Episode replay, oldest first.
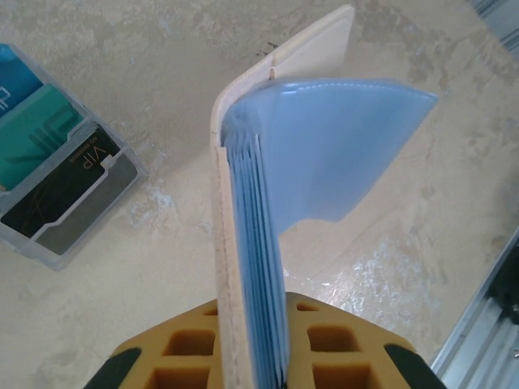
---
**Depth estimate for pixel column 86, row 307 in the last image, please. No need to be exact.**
246 mm from the camera.

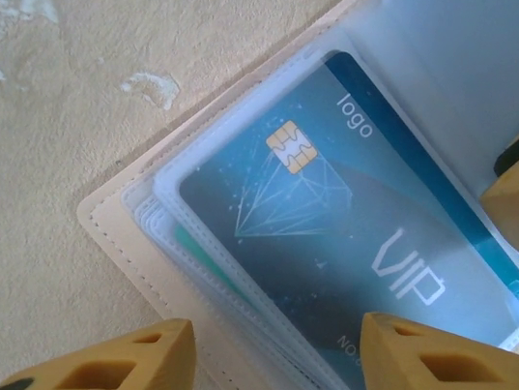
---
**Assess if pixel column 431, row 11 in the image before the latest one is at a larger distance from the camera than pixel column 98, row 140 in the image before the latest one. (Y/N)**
Y.

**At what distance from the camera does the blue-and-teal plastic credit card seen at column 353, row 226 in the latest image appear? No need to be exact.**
The blue-and-teal plastic credit card seen at column 353, row 226 in the latest image sits about 99 mm away.

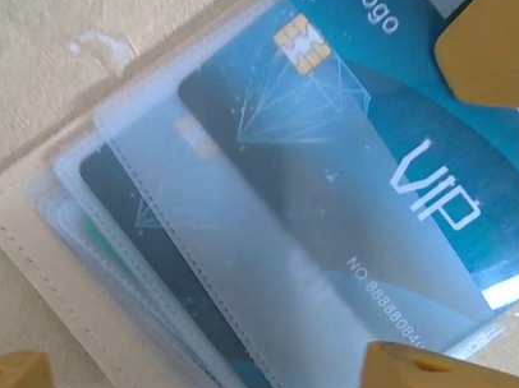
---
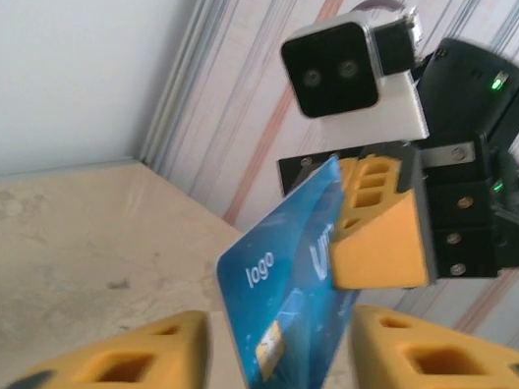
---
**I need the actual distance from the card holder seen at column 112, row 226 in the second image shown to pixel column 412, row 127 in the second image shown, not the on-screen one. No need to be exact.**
It's about 86 mm.

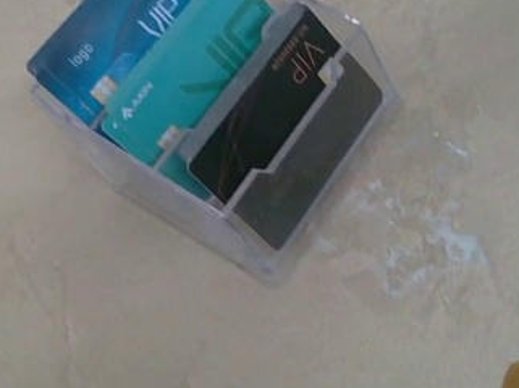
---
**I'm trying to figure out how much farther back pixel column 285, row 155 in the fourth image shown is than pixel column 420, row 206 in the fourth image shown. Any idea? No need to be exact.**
Pixel column 285, row 155 in the fourth image shown sits 677 mm further back.

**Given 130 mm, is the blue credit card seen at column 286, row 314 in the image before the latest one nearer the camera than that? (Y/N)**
Y.

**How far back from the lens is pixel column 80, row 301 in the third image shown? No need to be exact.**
Close to 114 mm.

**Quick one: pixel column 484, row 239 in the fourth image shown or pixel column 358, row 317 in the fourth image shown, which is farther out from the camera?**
I'd go with pixel column 484, row 239 in the fourth image shown.

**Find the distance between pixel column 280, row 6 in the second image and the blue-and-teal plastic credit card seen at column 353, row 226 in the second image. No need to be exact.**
Around 64 mm.

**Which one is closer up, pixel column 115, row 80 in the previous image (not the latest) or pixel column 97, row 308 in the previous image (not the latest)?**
Pixel column 97, row 308 in the previous image (not the latest), it seems.

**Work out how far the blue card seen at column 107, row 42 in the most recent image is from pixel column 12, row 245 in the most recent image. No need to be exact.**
About 113 mm.

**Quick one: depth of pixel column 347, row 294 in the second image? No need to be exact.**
The depth is 99 mm.

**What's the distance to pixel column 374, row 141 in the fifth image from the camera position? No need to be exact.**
About 291 mm from the camera.

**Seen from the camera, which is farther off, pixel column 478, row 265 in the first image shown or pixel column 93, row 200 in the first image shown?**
I think pixel column 478, row 265 in the first image shown.

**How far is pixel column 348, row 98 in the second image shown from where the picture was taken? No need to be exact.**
Roughly 98 mm from the viewpoint.

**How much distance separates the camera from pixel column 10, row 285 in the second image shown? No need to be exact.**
104 mm, roughly.

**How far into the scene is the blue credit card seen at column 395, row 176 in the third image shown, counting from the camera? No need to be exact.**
Estimated at 114 mm.

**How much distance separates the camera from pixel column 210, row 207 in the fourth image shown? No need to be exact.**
Depth: 916 mm.

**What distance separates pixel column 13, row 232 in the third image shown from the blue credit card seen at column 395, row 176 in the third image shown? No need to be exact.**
Somewhere around 88 mm.

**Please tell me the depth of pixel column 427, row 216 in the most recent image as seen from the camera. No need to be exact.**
Pixel column 427, row 216 in the most recent image sits about 271 mm away.

